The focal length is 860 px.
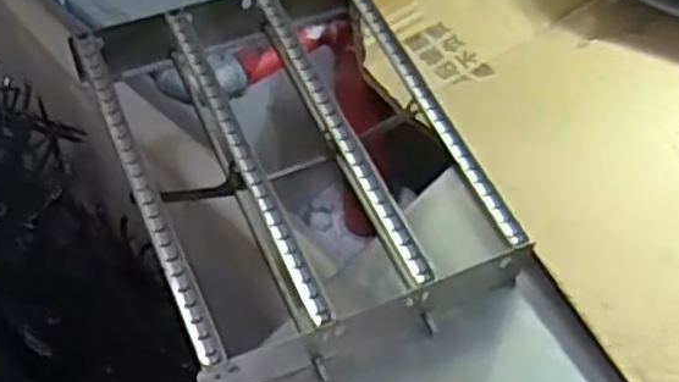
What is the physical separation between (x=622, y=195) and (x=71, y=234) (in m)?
0.629

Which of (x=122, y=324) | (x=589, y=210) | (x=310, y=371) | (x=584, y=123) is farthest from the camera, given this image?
(x=122, y=324)

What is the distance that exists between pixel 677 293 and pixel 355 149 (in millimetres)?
249

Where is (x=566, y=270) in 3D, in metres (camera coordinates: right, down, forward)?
(0.166, 0.058, 0.633)

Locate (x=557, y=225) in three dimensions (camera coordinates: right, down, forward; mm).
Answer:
(169, 26, 668)

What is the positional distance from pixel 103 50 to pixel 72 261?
1.289ft

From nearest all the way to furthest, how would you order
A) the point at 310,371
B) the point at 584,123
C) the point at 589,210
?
the point at 310,371
the point at 589,210
the point at 584,123

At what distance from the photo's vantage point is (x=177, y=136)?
0.935 metres

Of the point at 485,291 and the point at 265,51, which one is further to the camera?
the point at 265,51

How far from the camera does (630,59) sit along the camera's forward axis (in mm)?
799

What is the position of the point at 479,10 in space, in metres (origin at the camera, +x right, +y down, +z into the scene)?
(0.137, -0.177, 0.845)

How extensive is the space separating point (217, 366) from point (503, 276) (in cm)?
22.4

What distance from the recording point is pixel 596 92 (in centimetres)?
77.3

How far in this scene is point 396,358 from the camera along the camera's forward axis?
0.617 metres

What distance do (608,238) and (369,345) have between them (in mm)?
200

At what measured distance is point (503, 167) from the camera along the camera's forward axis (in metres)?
0.720

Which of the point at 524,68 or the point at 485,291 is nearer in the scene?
the point at 485,291

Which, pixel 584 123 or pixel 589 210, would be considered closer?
pixel 589 210

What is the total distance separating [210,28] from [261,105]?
193 mm

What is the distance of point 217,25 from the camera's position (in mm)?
747

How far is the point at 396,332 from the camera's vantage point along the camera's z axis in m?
0.621

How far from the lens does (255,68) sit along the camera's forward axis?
75.7 centimetres

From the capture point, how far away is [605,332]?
598 millimetres
